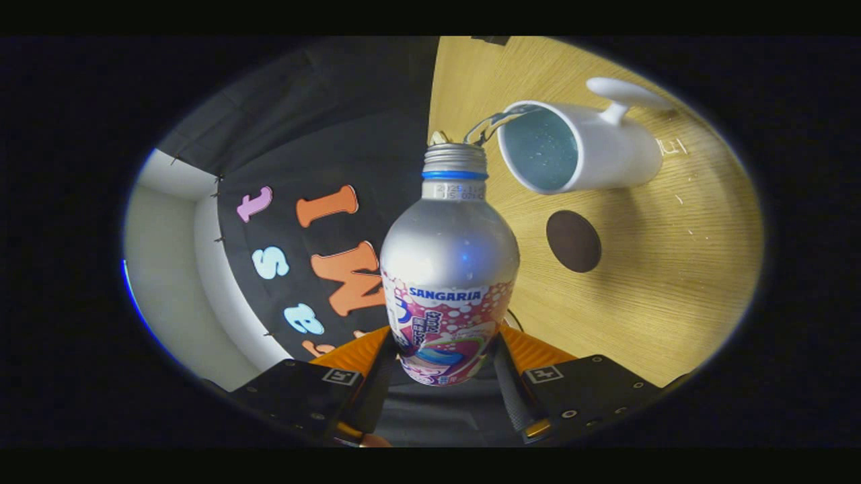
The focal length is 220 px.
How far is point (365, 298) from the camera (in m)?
0.874
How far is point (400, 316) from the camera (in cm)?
9.7
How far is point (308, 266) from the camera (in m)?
0.803
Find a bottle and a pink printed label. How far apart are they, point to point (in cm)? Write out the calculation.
Bottle: pixel (449, 253), depth ≈ 7.9 cm
Pink printed label: pixel (444, 320), depth ≈ 8.9 cm
Difference across the image ≈ 3.3 cm
Depth difference = 8.9 − 7.9 = 1.0 cm
Distance = √(difference across the image² + depth difference²) = √(3.3² + 1.0²) = 3.4 cm
